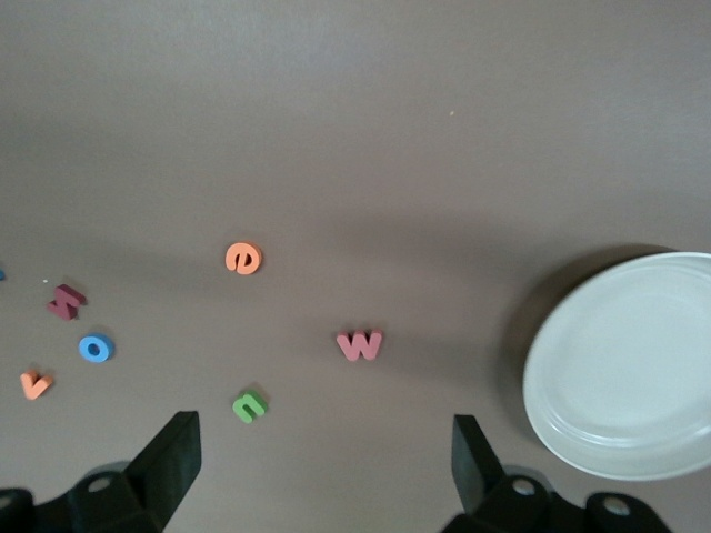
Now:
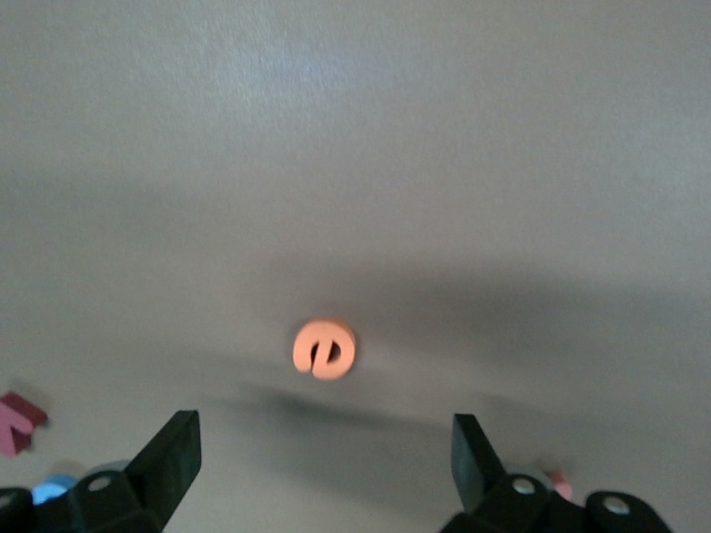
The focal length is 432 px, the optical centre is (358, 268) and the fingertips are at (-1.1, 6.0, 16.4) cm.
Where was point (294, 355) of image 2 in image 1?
[226, 260]
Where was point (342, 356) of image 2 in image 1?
[252, 262]
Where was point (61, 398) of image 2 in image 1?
[93, 287]
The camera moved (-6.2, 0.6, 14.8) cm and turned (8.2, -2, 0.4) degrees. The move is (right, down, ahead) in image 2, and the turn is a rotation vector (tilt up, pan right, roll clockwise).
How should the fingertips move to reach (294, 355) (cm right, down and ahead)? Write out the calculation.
Same point in image 1: (226, 260)
Lens distortion: small
Corrected for the turn = (226, 260) rotated by (-8.2, 2, -0.4) degrees = (242, 323)
Parallax in x = 242 - 294 = -52 px
Pixels from centre = 242 - 358 = -116 px
Depth = (focal length * move right - pixels from centre * move ahead) / parallax = (432 * (-6.2) - (-116) * 14.8) / (-52) = (-2678.4 - (-1716.8)) / (-52) = -961.6 / (-52) = 18.5 cm
Right of the camera = (x - centre x) * depth / focal length = (294 - 358) * 18.5 / 432 = -2.7 cm
Down from the camera = (y - centre y) * depth / focal length = (355 - 268) * 18.5 / 432 = 3.7 cm
Offset = (right, down, depth) - fingertips = (-2.7, 3.7, 18.5) - (-1.1, 6.0, 16.4) = (-1.6, -2.3, 2.1) cm
Between the fingers? no
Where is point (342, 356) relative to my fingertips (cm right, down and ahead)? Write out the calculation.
Same point in image 1: (252, 262)
Lens distortion: small
Corrected for the turn = (252, 262) rotated by (-8.2, 2, -0.4) degrees = (267, 325)
Parallax in x = 267 - 342 = -75 px
Pixels from centre = 267 - 358 = -91 px
Depth = (focal length * move right - pixels from centre * move ahead) / parallax = (432 * (-6.2) - (-91) * 14.8) / (-75) = (-2678.4 - (-1346.8)) / (-75) = -1331.6 / (-75) = 17.8 cm
Right of the camera = (x - centre x) * depth / focal length = (342 - 358) * 17.8 / 432 = -0.7 cm
Down from the camera = (y - centre y) * depth / focal length = (356 - 268) * 17.8 / 432 = 3.6 cm
Offset = (right, down, depth) - fingertips = (-0.7, 3.6, 17.8) - (-1.1, 6.0, 16.4) = (0.4, -2.4, 1.4) cm
Between the fingers? no
